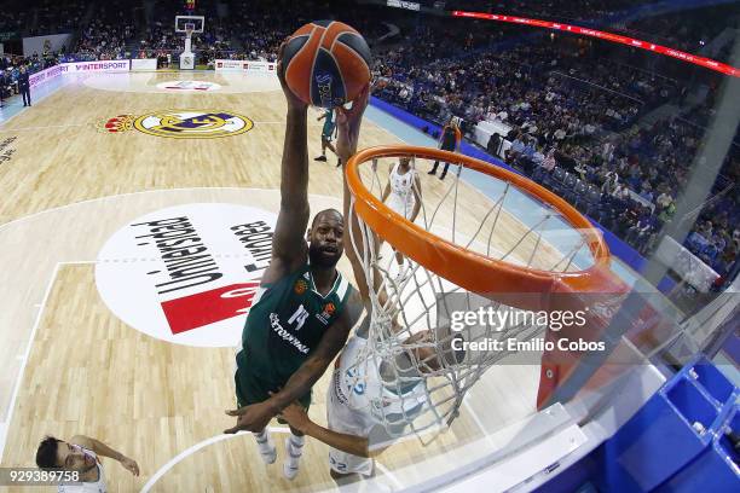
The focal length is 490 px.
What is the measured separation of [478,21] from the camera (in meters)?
18.7

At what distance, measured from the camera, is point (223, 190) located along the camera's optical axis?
24.6 feet

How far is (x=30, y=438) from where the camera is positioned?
3.31m

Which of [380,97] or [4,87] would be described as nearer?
[4,87]

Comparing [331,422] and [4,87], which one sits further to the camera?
[4,87]

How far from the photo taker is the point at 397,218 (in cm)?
140

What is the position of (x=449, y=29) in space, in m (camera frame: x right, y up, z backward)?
(3.19, 8.75, -19.89)

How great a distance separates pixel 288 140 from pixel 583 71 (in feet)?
43.5

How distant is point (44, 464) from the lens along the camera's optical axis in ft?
7.90

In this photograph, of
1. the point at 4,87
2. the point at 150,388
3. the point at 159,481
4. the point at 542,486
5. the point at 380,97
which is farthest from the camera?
the point at 380,97

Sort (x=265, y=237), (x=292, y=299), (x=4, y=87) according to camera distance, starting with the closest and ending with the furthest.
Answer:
(x=292, y=299)
(x=265, y=237)
(x=4, y=87)

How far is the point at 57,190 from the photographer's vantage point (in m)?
7.12

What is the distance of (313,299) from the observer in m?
2.09

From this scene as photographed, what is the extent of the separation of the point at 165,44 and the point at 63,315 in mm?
20470

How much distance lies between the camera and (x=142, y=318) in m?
4.58

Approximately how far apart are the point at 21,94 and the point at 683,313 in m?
15.3

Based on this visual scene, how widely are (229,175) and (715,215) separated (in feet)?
23.5

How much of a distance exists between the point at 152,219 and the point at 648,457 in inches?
247

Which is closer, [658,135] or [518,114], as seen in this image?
[658,135]

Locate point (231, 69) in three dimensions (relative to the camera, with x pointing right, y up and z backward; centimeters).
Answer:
(-543, 695, -1938)

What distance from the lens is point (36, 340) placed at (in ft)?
13.8

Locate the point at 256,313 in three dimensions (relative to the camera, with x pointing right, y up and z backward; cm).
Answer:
(-49, -29, -214)

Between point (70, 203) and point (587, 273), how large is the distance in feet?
23.4
